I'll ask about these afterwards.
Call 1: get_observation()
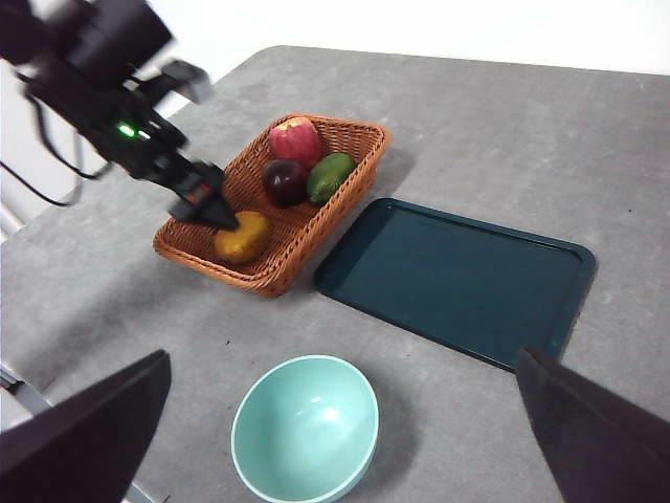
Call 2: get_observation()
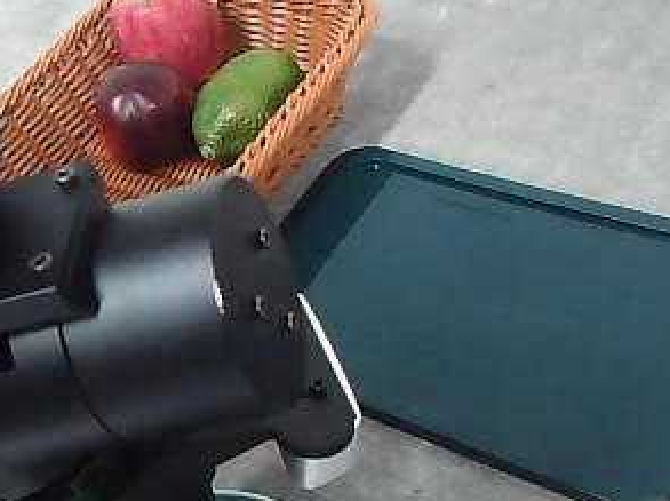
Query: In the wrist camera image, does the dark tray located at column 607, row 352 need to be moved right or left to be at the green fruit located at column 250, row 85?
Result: Left.
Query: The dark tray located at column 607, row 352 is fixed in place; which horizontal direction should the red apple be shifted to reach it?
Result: Right.
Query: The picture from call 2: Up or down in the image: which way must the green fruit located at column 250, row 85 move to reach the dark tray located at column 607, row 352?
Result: Down.
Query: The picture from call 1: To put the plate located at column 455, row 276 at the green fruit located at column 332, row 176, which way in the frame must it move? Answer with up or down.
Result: Up.
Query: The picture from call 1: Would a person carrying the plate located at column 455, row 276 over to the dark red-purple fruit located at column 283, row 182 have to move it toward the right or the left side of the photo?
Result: Left.
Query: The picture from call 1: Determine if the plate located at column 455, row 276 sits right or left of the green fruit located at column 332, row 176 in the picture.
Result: Right.
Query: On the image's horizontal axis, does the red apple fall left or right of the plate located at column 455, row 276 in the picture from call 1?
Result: Left.
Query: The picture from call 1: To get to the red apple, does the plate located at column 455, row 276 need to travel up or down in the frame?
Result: Up.
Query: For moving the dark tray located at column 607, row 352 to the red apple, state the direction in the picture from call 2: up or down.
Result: Up.
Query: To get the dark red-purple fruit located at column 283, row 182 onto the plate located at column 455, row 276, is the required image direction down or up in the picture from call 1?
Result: Down.
